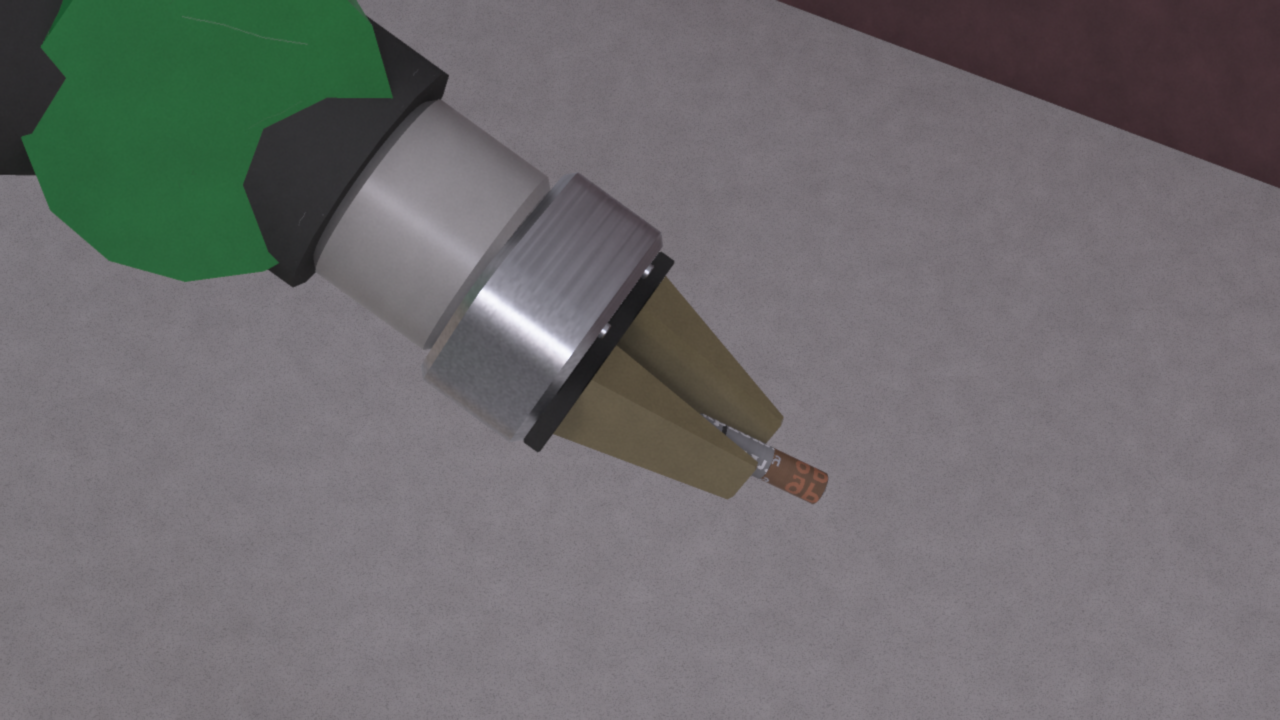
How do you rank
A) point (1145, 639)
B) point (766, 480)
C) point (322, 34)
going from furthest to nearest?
point (1145, 639), point (766, 480), point (322, 34)

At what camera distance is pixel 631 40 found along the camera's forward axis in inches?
123.45

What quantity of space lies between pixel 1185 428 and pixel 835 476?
0.386 metres

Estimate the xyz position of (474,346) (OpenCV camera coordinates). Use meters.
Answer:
(-0.047, -0.004, 0.629)

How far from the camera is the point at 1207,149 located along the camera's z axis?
283.6 cm

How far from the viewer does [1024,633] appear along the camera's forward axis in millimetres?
1962

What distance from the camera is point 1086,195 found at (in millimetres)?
2744

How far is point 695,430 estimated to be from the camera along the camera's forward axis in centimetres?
64.3

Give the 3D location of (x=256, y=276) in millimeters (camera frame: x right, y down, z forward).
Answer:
(-434, -94, 2492)

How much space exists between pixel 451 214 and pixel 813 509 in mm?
1519

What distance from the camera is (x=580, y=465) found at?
7.137 ft

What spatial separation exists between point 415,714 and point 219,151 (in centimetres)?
127.1

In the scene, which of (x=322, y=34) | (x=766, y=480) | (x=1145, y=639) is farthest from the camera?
(x=1145, y=639)

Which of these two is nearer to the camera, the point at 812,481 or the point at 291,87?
the point at 291,87

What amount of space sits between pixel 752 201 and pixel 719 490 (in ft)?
6.752

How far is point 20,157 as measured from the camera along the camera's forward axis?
609 mm

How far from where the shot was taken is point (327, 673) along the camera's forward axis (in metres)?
1.882

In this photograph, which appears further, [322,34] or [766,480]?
[766,480]

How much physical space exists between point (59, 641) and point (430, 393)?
0.517 meters

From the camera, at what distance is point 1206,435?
7.420 feet

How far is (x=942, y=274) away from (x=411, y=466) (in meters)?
0.721

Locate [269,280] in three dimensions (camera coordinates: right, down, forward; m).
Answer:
(-0.418, -0.090, 2.485)
